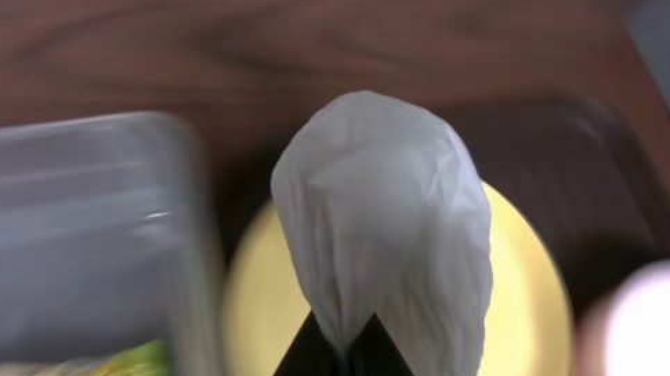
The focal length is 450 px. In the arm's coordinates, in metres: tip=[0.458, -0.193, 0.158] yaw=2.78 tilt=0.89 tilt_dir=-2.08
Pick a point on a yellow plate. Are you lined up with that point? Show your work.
Yellow plate: at (528, 347)
Spot straight below the gripper: (279, 351)
Gap right in the image ≈ 0.140 m
Gap up in the image ≈ 0.004 m
Image right, in the arm's axes = (cos(yaw), sin(yaw)) = (cos(2.78), sin(2.78)) = (-0.935, 0.354)
Image up, in the arm's axes = (-sin(yaw), cos(yaw)) = (-0.354, -0.935)
Move = gap right × image right + gap up × image up = 0.140 × (-0.935, 0.354) + 0.004 × (-0.354, -0.935) = (-0.132, 0.046) m
Goal = tip + move = (0.458, -0.193) + (-0.132, 0.046) = (0.326, -0.147) m
Length of the move = √((-0.132)² + 0.046²) = 0.140 m
Lined up (within 0.02 m)? 0.140 ≥ 0.02, so no
